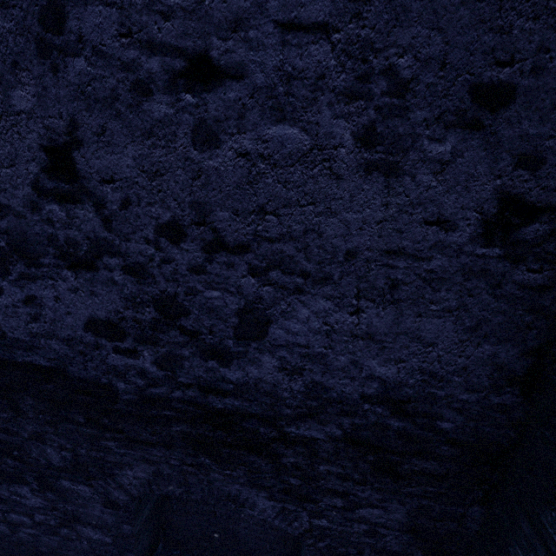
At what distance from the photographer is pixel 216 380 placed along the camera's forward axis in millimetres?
1850

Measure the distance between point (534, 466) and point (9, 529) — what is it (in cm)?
424

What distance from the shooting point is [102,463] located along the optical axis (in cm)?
219

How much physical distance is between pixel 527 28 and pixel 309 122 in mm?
971

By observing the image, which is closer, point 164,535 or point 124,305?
point 124,305

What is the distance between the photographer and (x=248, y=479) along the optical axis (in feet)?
6.68

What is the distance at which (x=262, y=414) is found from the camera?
1873 mm

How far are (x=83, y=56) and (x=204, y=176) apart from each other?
86 cm

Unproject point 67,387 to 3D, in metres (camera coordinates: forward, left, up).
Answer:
(2.03, 1.54, -0.80)

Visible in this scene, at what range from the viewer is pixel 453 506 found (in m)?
1.87

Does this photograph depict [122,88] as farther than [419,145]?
Yes

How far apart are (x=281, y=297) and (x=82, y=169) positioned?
1356mm

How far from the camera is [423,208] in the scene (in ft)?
4.65

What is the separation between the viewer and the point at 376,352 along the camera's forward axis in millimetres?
1652

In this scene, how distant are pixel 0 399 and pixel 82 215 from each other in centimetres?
170

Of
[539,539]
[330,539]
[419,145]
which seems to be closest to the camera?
[419,145]

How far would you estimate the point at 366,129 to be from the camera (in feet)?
4.46

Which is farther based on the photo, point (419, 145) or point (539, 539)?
point (539, 539)

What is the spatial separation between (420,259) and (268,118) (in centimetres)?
108

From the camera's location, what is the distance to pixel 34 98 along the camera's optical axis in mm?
1538

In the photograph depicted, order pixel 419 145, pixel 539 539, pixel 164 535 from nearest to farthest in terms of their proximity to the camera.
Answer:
pixel 419 145, pixel 539 539, pixel 164 535

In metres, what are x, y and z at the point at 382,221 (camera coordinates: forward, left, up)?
(1.46, -0.55, 0.30)

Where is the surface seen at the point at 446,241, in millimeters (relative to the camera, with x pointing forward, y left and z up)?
(1443, -873, 192)
